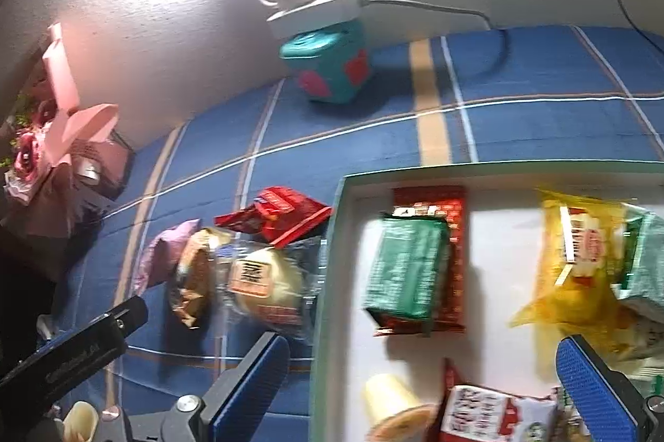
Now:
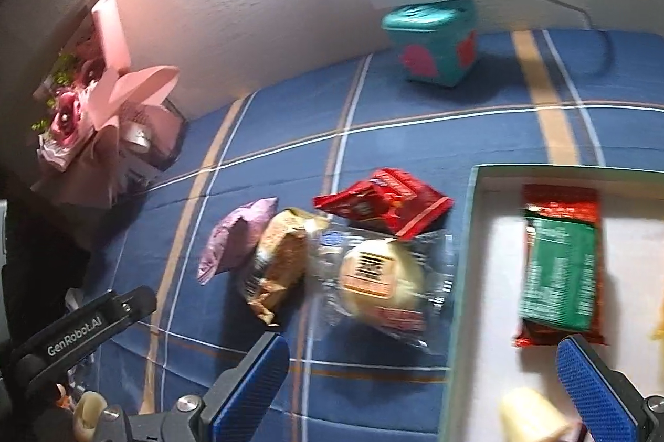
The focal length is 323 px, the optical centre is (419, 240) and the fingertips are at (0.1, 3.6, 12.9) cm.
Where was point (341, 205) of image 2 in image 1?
[236, 222]
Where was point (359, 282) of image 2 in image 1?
[243, 285]
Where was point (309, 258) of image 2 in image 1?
[212, 268]
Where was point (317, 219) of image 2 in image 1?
[222, 236]
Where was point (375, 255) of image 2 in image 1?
[255, 262]
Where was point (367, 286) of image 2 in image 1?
[249, 288]
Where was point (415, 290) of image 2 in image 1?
[291, 290]
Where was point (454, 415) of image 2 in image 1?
[330, 400]
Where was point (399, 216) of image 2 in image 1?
[275, 227]
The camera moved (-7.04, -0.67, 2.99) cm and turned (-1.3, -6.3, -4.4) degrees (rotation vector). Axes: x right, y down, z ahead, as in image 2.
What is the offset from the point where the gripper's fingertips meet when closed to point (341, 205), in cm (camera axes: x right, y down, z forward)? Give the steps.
In image 1: (236, 222)
Lens distortion: too large to triangulate
Estimated depth ≈ 22.7 cm
Right of the camera = (x - centre x) × depth / focal length = (341 - 419) × 22.7 / 323 = -5.5 cm
Down from the camera = (y - centre y) × depth / focal length = (205 - 240) × 22.7 / 323 = -2.5 cm
From the fingertips = (right, down, depth) - fingertips = (-5.5, -2.5, 22.7) - (0.1, 3.6, 12.9) = (-5.6, -6.1, 9.8) cm
Between the fingers? no
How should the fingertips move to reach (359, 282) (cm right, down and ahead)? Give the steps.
In image 1: (243, 285)
Lens distortion: too large to triangulate
Estimated depth ≈ 19.4 cm
Right of the camera = (x - centre x) × depth / focal length = (359 - 419) × 19.4 / 323 = -3.6 cm
Down from the camera = (y - centre y) × depth / focal length = (282 - 240) × 19.4 / 323 = 2.5 cm
From the fingertips = (right, down, depth) - fingertips = (-3.6, 2.5, 19.4) - (0.1, 3.6, 12.9) = (-3.7, -1.1, 6.5) cm
Between the fingers? no
